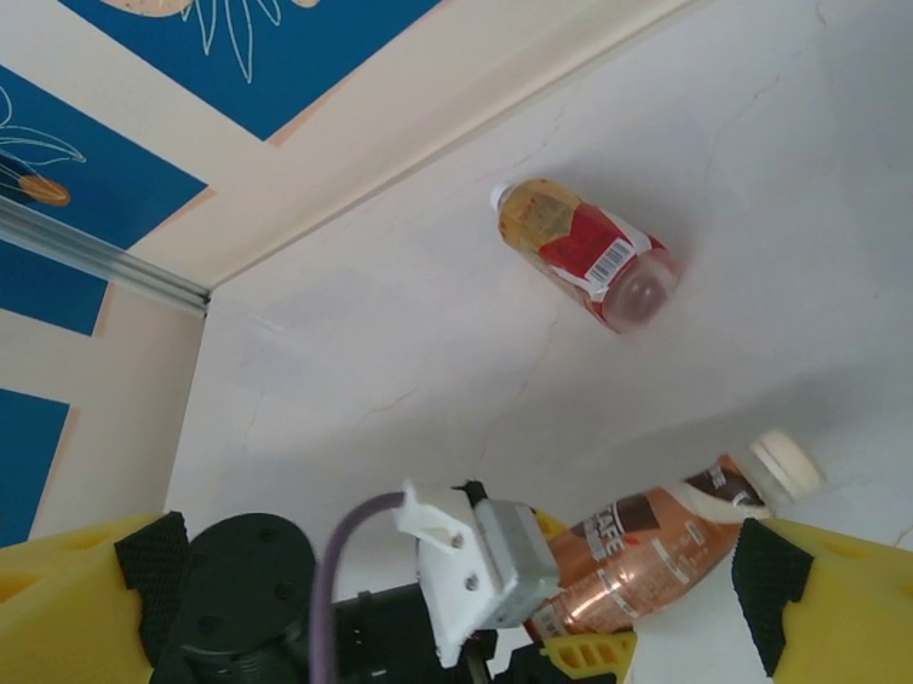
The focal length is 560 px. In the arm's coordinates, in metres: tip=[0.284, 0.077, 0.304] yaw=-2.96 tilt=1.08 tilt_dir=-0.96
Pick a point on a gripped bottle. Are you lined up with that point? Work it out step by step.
Gripped bottle: at (642, 547)
Spot straight below the gripper: (795, 597)
Gap right in the image ≈ -0.046 m
Gap up in the image ≈ 0.021 m
Image right, in the arm's axes = (cos(yaw), sin(yaw)) = (cos(-2.96), sin(-2.96)) = (-0.984, -0.181)
Image up, in the arm's axes = (-sin(yaw), cos(yaw)) = (0.181, -0.984)
Move = gap right × image right + gap up × image up = -0.046 × (-0.984, -0.181) + 0.021 × (0.181, -0.984) = (0.049, -0.012) m
New position = tip + move = (0.284, 0.077) + (0.049, -0.012) = (0.333, 0.065) m
Distance to move = √(0.049² + (-0.012)²) = 0.050 m
Lined up (within 0.02 m)? 0.050 ≥ 0.02, so no
